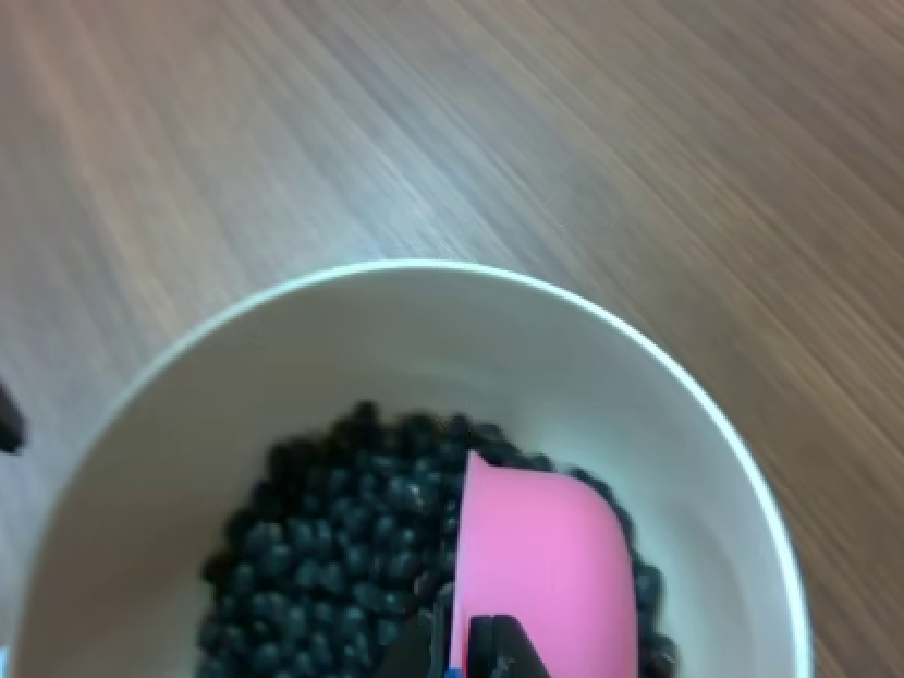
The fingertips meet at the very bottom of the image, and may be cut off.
Right now, the bowl at column 436, row 336 is 11.2 cm from the gripper tips.
